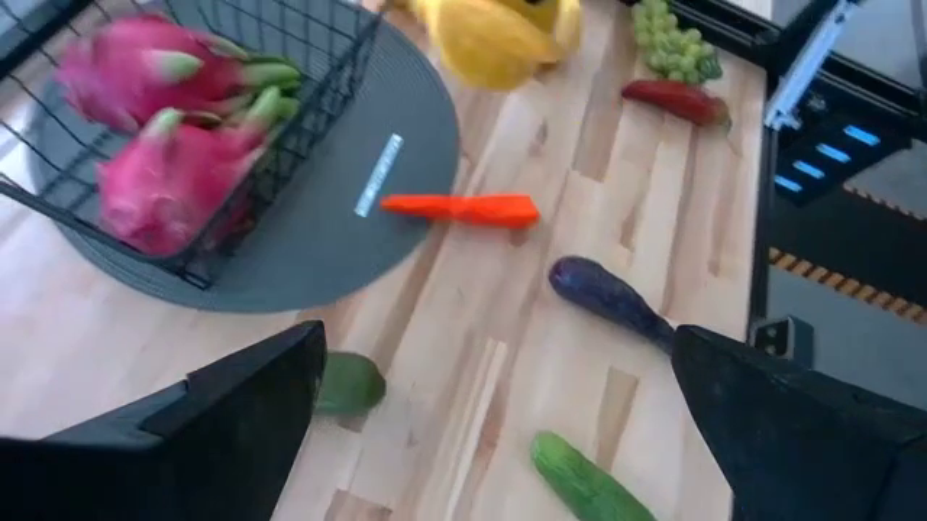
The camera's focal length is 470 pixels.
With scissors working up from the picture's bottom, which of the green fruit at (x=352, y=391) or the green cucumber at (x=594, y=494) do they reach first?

the green cucumber

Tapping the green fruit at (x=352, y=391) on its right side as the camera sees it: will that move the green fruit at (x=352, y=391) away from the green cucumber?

yes

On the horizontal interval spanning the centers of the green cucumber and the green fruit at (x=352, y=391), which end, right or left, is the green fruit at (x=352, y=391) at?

left

